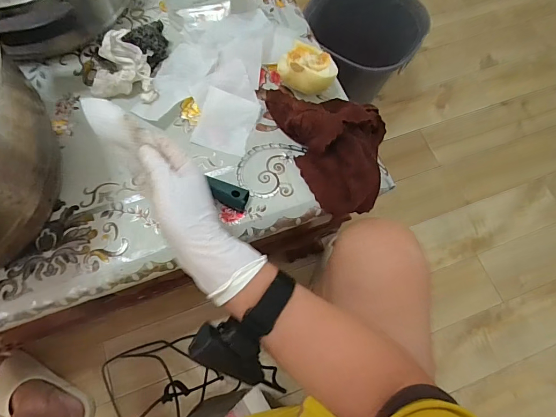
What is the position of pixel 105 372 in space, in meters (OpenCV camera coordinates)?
(-0.367, 0.350, 0.750)

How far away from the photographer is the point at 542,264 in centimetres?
84.8

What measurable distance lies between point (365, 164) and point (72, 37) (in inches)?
17.56

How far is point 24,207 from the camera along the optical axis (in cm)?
34.0

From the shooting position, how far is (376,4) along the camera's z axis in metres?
0.84

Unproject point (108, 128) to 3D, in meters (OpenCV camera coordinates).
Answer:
(-0.168, -0.079, 0.348)

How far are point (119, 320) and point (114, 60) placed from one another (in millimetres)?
573

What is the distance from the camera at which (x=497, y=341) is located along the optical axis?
81.5cm

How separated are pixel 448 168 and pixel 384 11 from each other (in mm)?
413

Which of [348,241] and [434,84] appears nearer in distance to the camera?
[348,241]

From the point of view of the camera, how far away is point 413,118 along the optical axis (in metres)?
1.04

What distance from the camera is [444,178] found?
930 millimetres

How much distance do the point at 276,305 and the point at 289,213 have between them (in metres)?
0.15

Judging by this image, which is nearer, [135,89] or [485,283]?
[135,89]

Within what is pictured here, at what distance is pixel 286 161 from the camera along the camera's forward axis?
46.8 cm

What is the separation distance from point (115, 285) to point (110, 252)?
4.1cm

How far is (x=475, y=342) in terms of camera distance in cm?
81.4

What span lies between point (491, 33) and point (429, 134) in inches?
13.83

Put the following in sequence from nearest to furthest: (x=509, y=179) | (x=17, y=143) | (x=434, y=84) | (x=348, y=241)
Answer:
(x=17, y=143), (x=348, y=241), (x=509, y=179), (x=434, y=84)

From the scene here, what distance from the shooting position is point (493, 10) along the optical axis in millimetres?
1087

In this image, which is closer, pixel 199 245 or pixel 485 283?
pixel 199 245

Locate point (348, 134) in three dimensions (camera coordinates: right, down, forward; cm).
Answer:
(8.7, -9.2, 44.5)

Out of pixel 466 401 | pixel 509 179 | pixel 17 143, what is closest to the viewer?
pixel 17 143
